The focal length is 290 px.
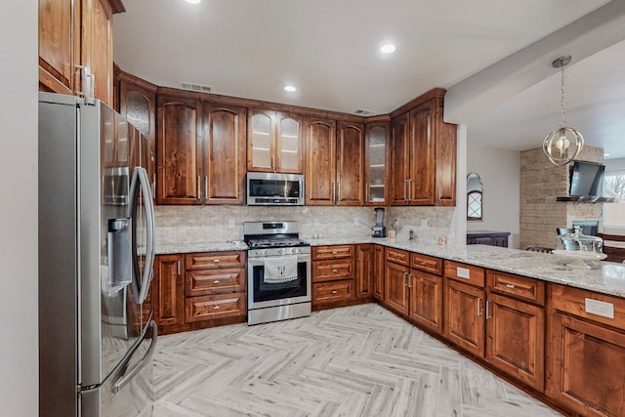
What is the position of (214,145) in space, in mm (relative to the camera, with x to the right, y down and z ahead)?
(-1219, -776, 3551)

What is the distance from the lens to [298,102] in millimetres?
3752

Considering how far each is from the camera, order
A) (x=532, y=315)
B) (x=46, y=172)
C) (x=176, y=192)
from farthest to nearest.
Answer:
(x=176, y=192)
(x=532, y=315)
(x=46, y=172)

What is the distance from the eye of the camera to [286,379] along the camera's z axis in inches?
92.0

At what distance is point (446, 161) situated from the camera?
136 inches

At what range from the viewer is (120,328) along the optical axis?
1289mm

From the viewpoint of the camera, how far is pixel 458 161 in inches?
137

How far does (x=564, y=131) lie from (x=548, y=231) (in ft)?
15.4

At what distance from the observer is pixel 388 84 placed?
10.5 ft

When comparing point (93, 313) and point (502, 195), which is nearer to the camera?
point (93, 313)

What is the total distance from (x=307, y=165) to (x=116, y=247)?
9.77ft

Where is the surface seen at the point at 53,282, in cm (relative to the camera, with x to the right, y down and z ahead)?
(-96, 27, 106)

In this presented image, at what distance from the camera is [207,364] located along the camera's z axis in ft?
8.39

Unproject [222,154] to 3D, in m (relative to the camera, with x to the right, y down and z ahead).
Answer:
(-1.13, -0.67, 3.58)

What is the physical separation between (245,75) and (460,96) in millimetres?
2330

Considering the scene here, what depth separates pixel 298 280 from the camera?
3.60 m

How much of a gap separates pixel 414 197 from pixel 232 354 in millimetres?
2756

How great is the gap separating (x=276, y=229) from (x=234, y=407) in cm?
234

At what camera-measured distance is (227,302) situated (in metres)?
3.33

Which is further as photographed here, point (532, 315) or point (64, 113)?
point (532, 315)

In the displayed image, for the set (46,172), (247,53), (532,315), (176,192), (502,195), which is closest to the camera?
(46,172)

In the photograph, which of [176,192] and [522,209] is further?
[522,209]

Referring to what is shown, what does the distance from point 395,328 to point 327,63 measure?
292 centimetres
